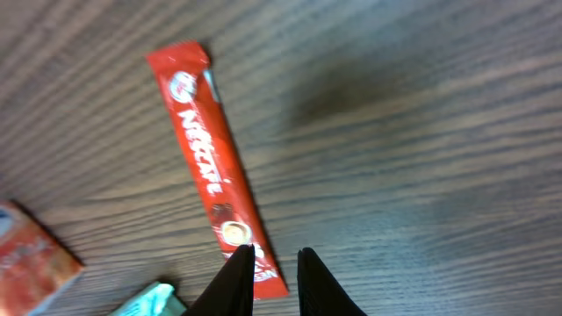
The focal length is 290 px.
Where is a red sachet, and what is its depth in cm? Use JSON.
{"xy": [178, 62], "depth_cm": 14.2}
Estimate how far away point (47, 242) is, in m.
0.20
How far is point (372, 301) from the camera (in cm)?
16.4
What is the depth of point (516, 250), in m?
0.14
